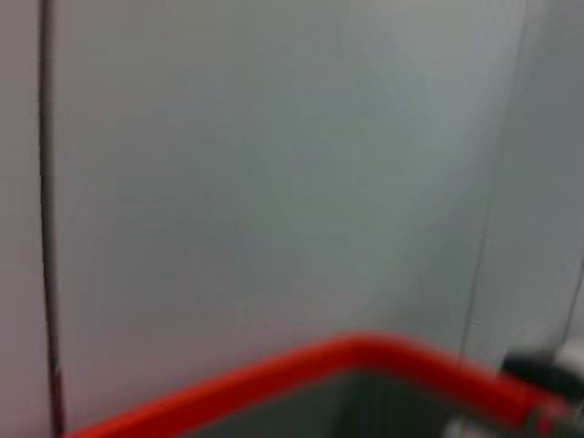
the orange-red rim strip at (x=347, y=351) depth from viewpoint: 15.4 inches
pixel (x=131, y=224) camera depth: 10.9 inches
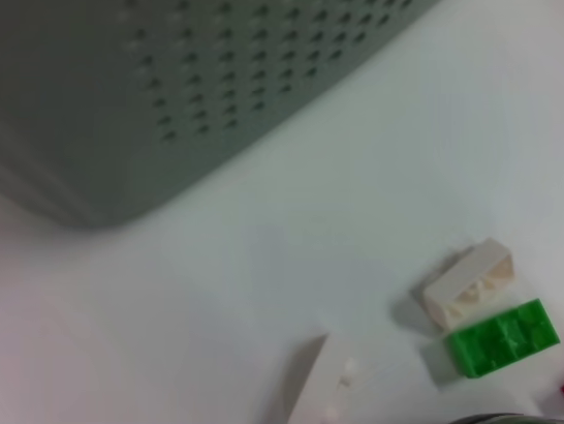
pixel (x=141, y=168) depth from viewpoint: 6.8 inches
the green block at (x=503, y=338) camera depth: 8.4 inches
